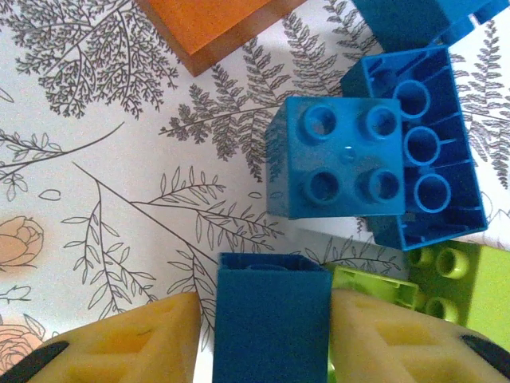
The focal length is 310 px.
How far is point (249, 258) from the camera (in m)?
0.111
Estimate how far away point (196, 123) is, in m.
0.115
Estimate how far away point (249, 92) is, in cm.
11.8
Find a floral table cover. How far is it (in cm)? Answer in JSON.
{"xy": [133, 167], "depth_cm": 11.1}
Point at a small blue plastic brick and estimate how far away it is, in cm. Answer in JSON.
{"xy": [272, 335], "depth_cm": 8.3}
